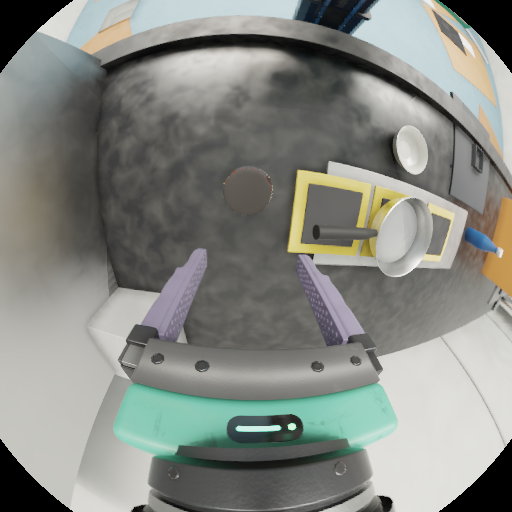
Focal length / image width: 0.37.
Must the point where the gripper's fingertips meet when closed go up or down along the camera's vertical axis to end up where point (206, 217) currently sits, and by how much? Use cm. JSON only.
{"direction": "up", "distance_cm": 7.3}

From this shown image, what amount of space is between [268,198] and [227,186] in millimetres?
52

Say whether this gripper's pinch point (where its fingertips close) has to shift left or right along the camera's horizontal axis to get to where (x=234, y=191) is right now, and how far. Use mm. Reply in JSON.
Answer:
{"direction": "left", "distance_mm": 22}

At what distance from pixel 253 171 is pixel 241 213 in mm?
54

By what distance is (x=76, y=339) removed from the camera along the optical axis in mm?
224

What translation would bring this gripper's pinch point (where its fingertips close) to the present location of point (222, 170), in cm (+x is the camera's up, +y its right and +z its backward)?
(14.9, -5.3, -12.7)

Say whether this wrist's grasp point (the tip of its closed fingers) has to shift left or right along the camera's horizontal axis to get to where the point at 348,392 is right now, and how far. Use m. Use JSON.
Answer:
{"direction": "right", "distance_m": 0.031}

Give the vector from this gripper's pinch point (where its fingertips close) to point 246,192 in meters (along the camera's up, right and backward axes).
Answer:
(0.080, -0.008, -0.050)

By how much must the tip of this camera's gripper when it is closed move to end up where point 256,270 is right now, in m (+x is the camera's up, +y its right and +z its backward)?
(-0.025, 0.004, -0.211)

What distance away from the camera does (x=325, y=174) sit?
289 millimetres

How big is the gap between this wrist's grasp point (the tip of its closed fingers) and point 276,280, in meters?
0.233

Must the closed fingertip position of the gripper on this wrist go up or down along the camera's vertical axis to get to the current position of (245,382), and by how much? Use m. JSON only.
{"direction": "down", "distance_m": 0.033}

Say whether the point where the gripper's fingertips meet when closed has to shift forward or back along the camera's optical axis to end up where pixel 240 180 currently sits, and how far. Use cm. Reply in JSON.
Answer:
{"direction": "forward", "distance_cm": 4.4}

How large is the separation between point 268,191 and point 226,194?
0.051m

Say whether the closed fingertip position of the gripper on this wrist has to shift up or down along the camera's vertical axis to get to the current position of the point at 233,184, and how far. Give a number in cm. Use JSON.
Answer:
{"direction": "up", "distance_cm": 8.9}

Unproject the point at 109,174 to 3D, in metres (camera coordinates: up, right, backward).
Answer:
(0.166, -0.298, -0.279)

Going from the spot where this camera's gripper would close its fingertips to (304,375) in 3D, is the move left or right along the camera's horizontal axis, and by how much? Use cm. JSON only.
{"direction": "right", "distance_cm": 1.8}

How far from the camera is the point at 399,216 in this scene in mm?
309

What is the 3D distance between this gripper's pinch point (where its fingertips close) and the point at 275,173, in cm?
19.9

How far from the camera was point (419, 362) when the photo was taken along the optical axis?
28.46 inches
